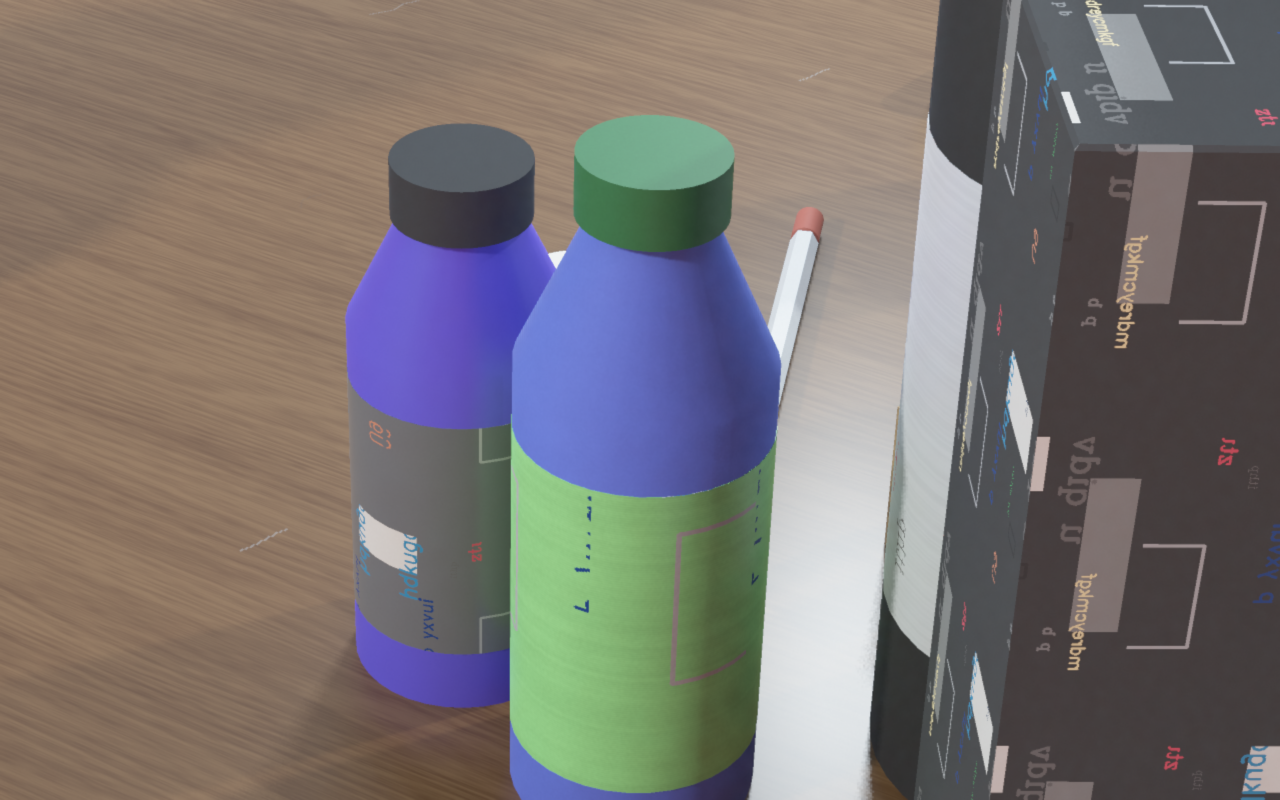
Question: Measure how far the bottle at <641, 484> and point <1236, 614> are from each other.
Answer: 122 millimeters

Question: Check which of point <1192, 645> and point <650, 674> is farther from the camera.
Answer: point <650, 674>

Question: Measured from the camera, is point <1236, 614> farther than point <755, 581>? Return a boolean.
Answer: false

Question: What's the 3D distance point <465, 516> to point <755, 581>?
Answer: 68 millimeters

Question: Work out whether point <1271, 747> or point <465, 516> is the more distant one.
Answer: point <465, 516>

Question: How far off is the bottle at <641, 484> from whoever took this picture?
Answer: 521 millimeters

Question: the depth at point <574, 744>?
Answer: 560 millimeters

